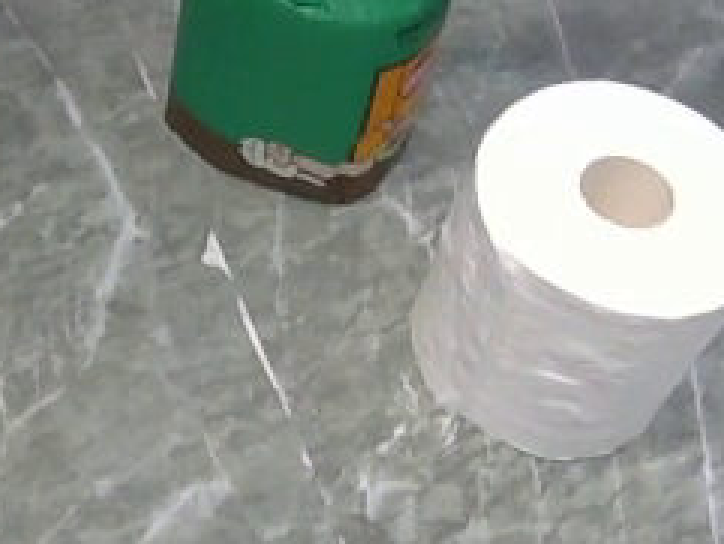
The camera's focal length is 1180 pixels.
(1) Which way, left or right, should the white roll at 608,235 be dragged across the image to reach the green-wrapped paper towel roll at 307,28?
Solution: left
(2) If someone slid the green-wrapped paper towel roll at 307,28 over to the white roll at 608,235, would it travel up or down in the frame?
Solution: down
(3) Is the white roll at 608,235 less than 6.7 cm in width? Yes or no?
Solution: no
